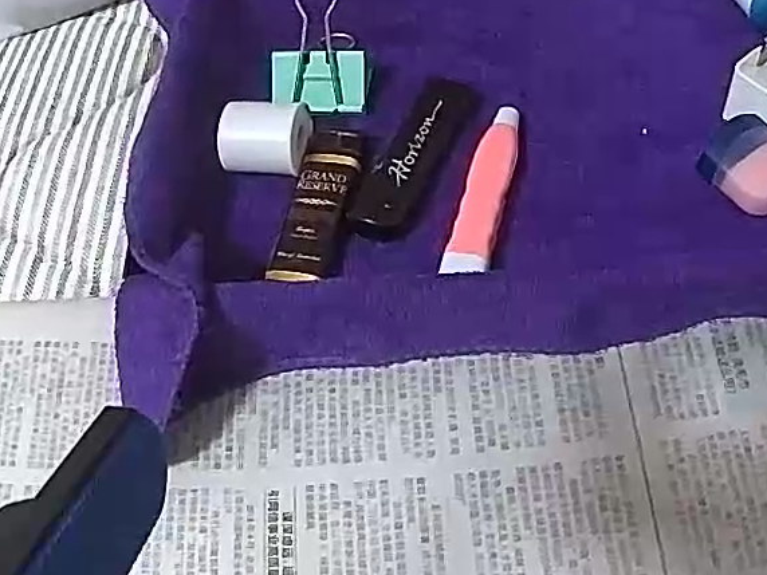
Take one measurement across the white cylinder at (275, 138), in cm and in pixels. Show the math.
Real span ≈ 3.6 cm
Edges: (217, 134), (308, 141)
Span in pixels = √((308 - 217)² + (141 - 134)²) = 91 px
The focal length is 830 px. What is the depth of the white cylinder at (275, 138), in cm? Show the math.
Depth = focal length · real span / span in pixels = 830 · 3.6 / 91 = 32.8 cm
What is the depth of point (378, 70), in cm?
36.4
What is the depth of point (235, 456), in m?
0.26
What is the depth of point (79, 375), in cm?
27.1
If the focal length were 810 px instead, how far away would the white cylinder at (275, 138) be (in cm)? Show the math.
Depth = focal length · real span / span in pixels = 810 · 3.6 / 91 = 32.0 cm
